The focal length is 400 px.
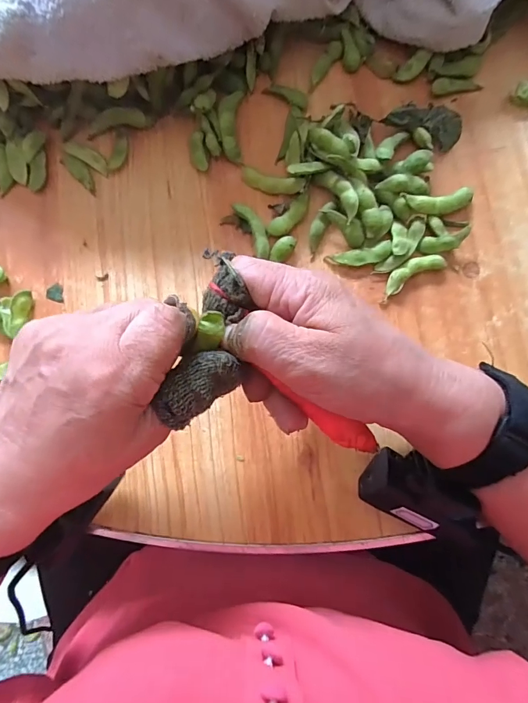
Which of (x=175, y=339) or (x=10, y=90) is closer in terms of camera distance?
(x=175, y=339)

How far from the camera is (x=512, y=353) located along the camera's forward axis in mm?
283

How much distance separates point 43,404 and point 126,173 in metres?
0.209

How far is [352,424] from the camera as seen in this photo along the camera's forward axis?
0.228 meters

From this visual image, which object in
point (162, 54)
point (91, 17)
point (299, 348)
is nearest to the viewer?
point (299, 348)

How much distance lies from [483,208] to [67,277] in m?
0.313

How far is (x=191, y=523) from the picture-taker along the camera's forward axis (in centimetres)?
26.8

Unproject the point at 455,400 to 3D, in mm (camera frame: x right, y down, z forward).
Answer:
(89, 23, 186)

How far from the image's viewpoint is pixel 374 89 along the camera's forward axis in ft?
1.030

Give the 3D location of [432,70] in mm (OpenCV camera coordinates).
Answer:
(131, -218, 309)

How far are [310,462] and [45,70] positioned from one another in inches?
12.08

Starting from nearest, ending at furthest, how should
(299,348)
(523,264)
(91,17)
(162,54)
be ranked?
1. (299,348)
2. (91,17)
3. (162,54)
4. (523,264)

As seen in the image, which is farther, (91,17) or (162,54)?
(162,54)

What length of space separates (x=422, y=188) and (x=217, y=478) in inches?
10.00

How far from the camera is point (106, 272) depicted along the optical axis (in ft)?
0.970

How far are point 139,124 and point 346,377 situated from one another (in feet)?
0.846

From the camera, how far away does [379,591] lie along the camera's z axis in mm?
312

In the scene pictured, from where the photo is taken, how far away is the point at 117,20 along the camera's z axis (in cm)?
23.5

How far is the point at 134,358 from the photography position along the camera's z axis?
17.1 centimetres

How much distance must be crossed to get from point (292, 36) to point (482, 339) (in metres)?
0.277

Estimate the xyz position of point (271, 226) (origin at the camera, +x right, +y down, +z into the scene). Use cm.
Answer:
(0.6, -9.1, 29.0)

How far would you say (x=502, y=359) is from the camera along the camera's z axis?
284mm
